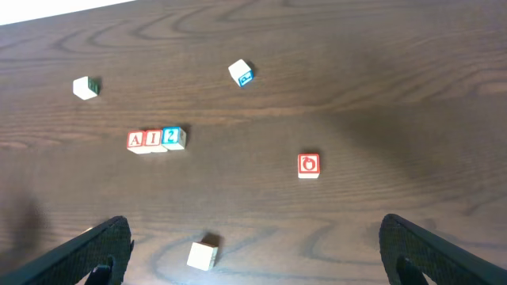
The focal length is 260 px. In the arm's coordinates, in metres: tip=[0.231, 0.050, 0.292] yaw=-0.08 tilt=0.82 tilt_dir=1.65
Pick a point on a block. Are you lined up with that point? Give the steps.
Block: pixel (242, 74)
Going straight down, the gripper lands at: (287, 241)
Error right in the picture ≈ -0.065 m
Error up in the picture ≈ 0.274 m
Picture right, in the arm's axes = (cos(yaw), sin(yaw)) = (cos(-0.08), sin(-0.08)) = (0.997, -0.080)
Picture up, in the arm's axes = (-sin(yaw), cos(yaw)) = (0.080, 0.997)
Move = error right * picture right + error up * picture up = -0.065 * (0.997, -0.080) + 0.274 * (0.080, 0.997) = (-0.043, 0.278) m
Goal = tip + move = (0.231, 0.050) + (-0.043, 0.278) = (0.188, 0.328) m
Distance to move = sqrt((-0.043)^2 + 0.278^2) = 0.281 m
Lined up (within 0.02 m)? 0.281 >= 0.02, so no
